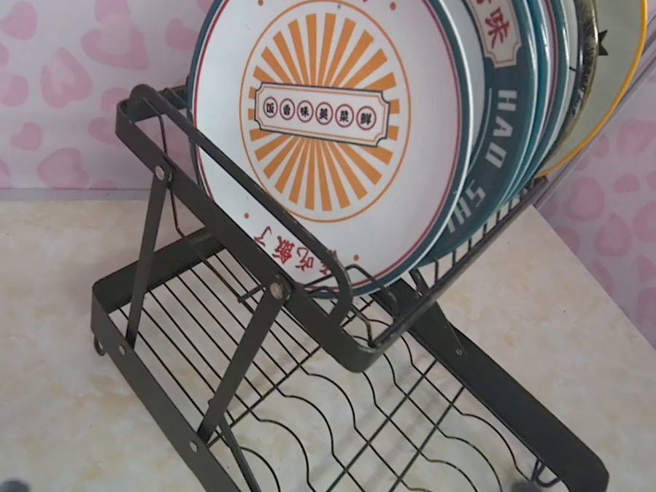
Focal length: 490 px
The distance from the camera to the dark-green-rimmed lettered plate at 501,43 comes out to 237 millimeters.
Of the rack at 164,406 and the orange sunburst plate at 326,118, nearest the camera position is the orange sunburst plate.
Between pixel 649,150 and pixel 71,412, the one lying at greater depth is pixel 649,150.
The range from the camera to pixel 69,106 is 500 millimeters.
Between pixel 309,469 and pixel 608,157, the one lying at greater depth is pixel 608,157.
